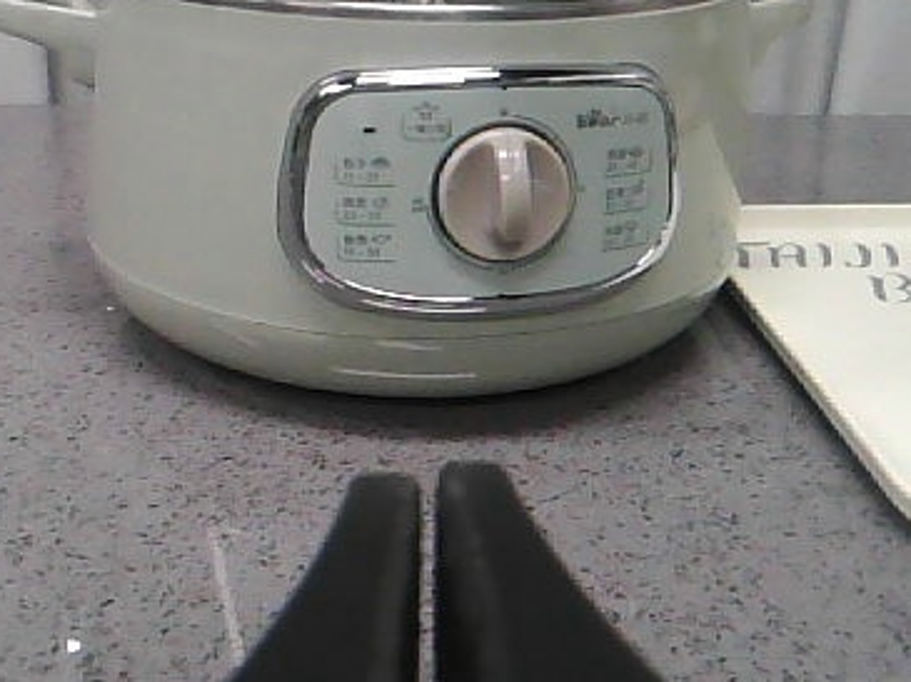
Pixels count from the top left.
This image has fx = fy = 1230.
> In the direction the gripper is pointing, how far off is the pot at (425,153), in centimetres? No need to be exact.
23 cm ahead.
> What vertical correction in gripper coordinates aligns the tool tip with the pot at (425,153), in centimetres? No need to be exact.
It's 3 cm down.
